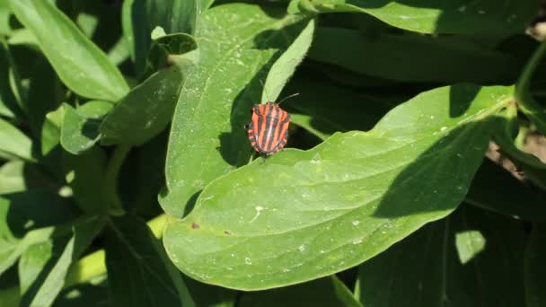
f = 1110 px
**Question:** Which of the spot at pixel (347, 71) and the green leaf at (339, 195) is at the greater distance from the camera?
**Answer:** The spot at pixel (347, 71)

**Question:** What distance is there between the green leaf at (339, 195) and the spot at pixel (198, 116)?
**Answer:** Approximately 3.3 centimetres

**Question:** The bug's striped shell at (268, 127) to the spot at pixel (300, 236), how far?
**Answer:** Approximately 2.3 centimetres

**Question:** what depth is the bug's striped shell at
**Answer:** Approximately 22.1 centimetres

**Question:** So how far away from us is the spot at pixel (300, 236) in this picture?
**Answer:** Approximately 21.4 centimetres

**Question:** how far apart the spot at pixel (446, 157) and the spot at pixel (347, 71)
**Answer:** Approximately 4.7 centimetres

